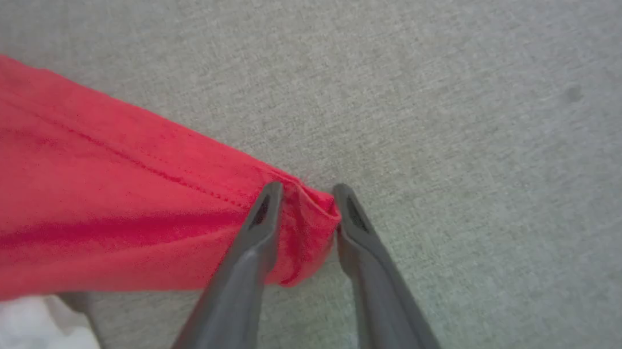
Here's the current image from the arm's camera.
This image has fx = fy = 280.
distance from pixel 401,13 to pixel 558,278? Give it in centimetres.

11.3 centimetres

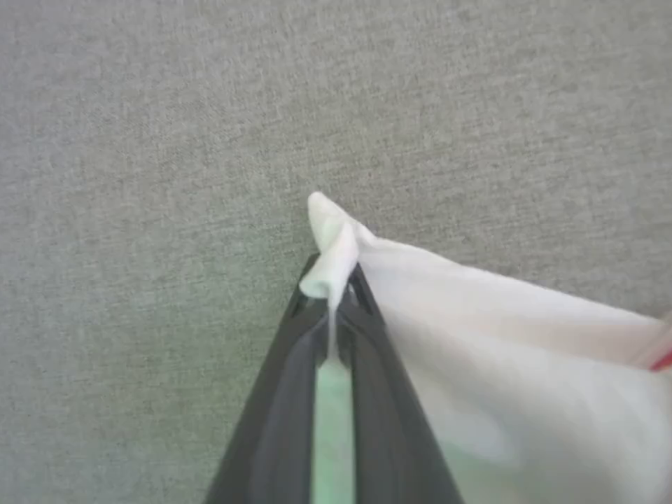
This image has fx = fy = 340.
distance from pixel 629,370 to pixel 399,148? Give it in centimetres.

9.7 centimetres

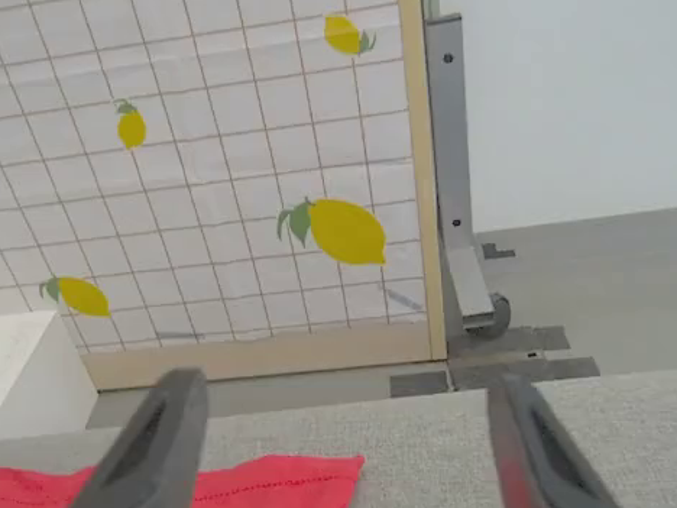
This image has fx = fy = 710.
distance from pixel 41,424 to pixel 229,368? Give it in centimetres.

24.0 centimetres

